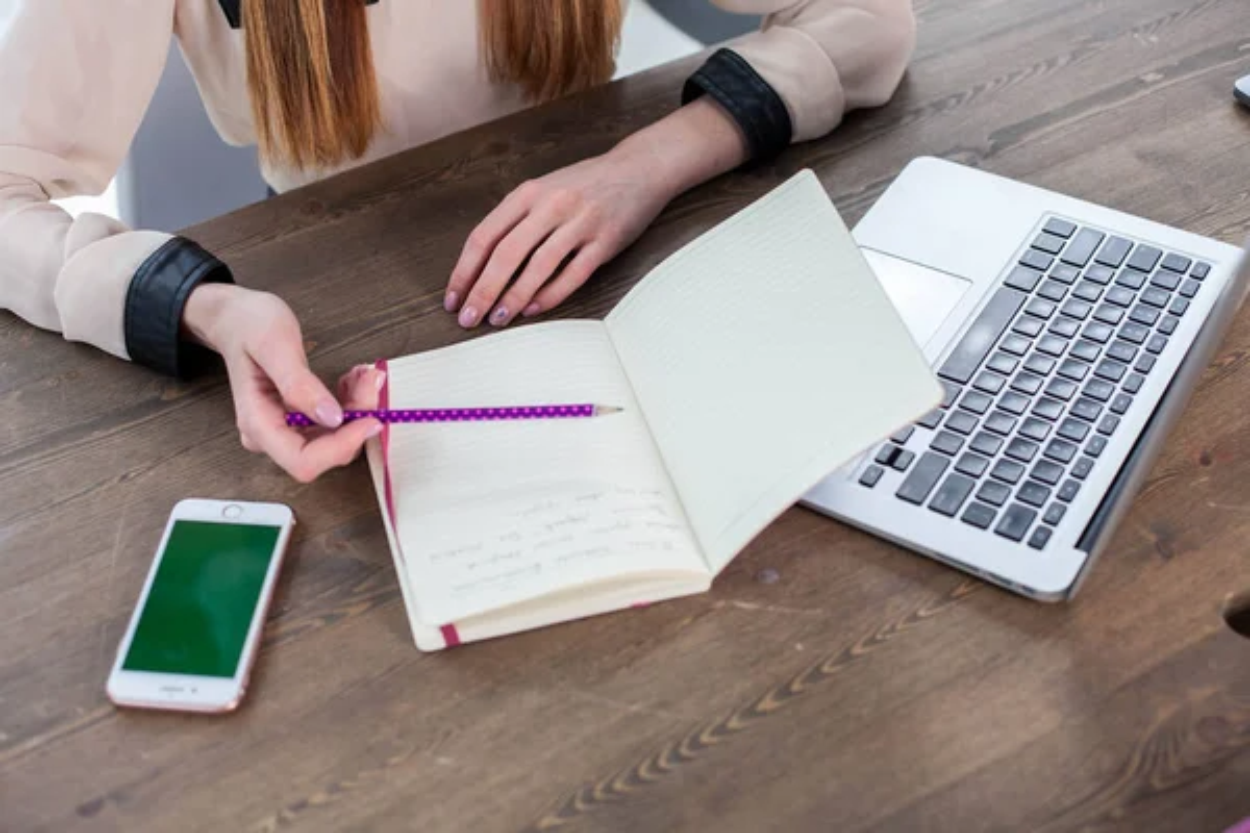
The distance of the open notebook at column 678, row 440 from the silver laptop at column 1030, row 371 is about 21.2 centimeters.
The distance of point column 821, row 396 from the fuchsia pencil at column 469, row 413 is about 20.3 centimeters.
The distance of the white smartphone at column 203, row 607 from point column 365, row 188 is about 36.7 centimeters.
